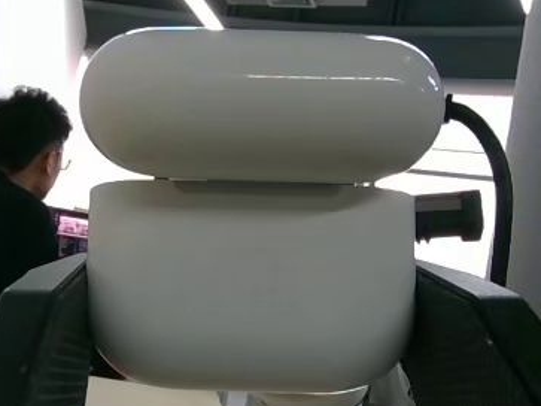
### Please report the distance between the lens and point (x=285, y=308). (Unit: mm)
85

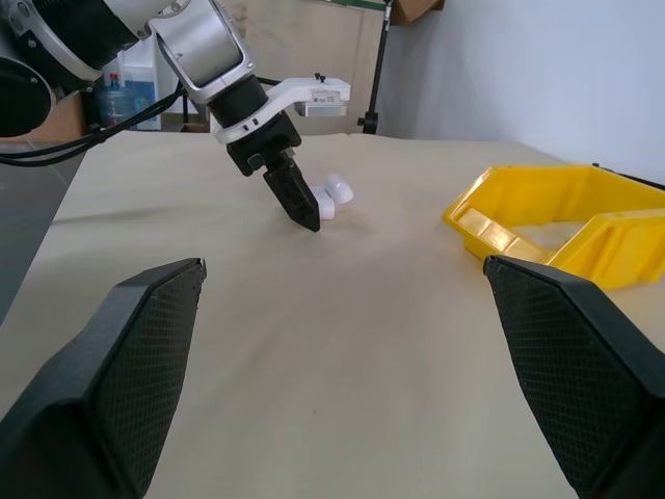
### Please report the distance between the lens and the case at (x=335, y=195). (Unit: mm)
432

